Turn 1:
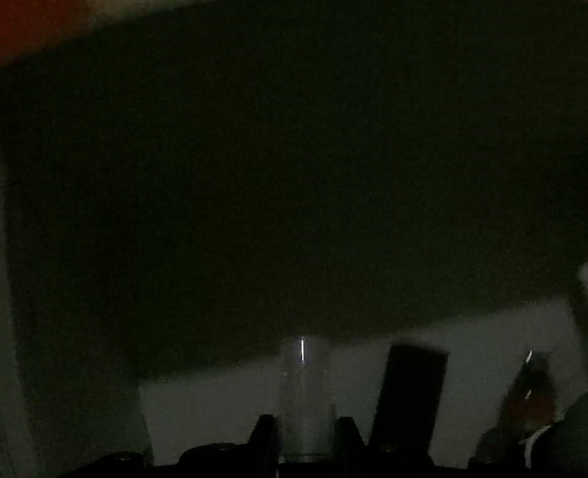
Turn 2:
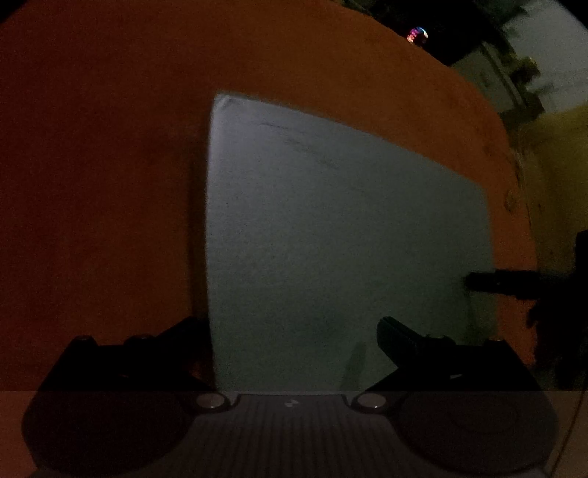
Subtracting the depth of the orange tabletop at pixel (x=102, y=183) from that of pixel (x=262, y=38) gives 0.089 metres.
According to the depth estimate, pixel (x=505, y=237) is 0.417 metres from the camera.
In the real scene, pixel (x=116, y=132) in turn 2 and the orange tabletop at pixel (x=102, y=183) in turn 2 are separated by 0.040 metres, point to point.
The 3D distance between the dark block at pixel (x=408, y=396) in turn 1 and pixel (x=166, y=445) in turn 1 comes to 0.107 metres.
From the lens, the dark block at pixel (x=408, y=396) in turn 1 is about 0.172 metres away.
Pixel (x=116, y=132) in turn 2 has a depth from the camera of 0.150 metres.
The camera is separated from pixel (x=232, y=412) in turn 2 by 0.054 metres.
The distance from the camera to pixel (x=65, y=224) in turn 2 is 0.125 metres.
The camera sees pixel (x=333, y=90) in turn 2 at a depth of 0.259 metres.
